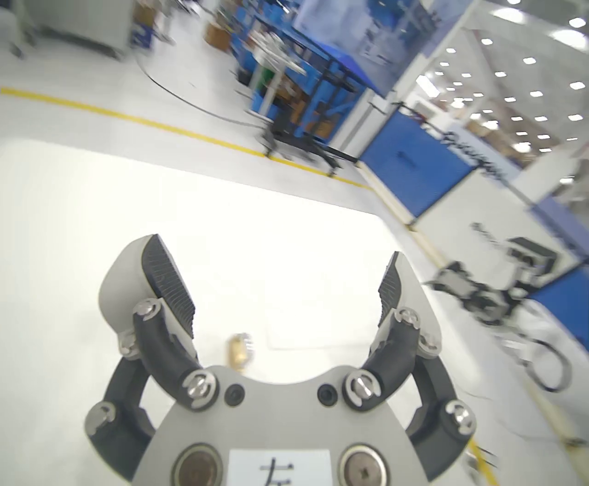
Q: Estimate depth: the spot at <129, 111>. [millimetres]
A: About 1747 mm
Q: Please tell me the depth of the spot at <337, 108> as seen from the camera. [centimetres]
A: About 318.9 cm
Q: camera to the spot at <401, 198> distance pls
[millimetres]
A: About 3163 mm
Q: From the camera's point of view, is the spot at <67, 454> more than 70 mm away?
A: Yes
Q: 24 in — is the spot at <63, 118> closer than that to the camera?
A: No
